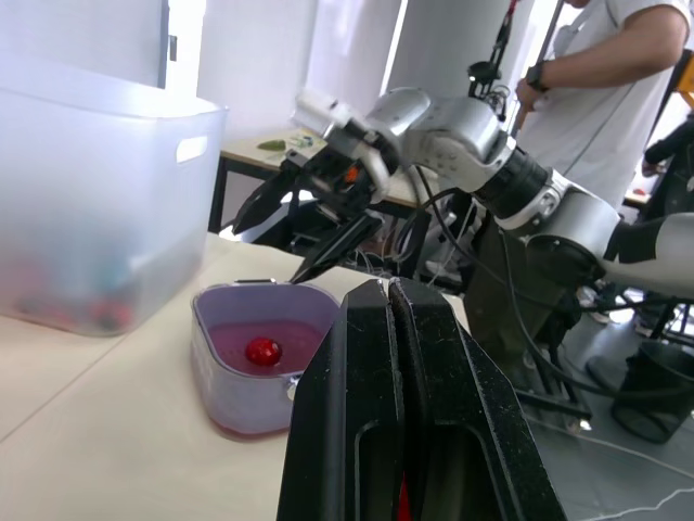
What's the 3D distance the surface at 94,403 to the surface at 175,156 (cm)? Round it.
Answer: They're about 23 cm apart.
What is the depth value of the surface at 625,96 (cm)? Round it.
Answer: It's roughly 94 cm from the lens.
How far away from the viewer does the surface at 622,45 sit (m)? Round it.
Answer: It's 0.88 m away.
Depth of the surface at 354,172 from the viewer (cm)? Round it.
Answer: 35 cm from the camera.
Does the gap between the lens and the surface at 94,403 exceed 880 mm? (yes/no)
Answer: no
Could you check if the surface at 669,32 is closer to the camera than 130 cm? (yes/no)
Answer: yes
